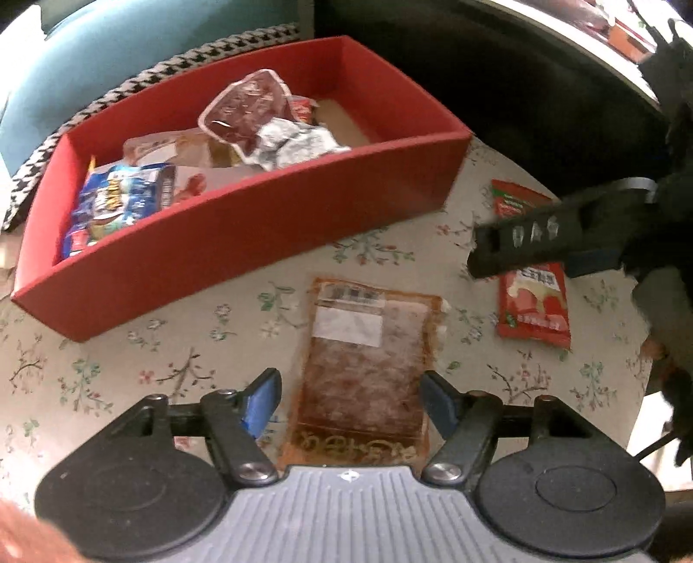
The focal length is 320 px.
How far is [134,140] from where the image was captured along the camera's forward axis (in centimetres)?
20.0

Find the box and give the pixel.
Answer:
(242,234)

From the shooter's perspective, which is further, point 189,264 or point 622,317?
point 622,317

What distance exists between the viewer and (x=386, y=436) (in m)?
0.145

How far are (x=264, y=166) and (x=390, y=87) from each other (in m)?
0.116

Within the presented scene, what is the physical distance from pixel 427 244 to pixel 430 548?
0.621 feet

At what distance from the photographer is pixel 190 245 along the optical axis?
14.7 cm

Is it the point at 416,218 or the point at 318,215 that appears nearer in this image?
the point at 318,215

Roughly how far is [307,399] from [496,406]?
97 mm

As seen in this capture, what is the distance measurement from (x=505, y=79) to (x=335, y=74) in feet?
0.522

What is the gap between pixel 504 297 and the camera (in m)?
0.192

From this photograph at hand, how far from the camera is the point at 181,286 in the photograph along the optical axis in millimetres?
169

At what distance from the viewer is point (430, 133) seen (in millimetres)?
186

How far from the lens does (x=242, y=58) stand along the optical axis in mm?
208

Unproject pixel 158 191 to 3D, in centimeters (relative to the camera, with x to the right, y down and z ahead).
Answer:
(-12.1, -6.9, 16.9)

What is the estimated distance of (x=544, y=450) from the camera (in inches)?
2.37

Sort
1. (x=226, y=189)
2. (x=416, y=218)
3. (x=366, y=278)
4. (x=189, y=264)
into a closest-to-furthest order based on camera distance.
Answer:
1. (x=226, y=189)
2. (x=189, y=264)
3. (x=366, y=278)
4. (x=416, y=218)

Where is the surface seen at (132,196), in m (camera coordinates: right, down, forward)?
(-0.138, -0.066, 0.163)
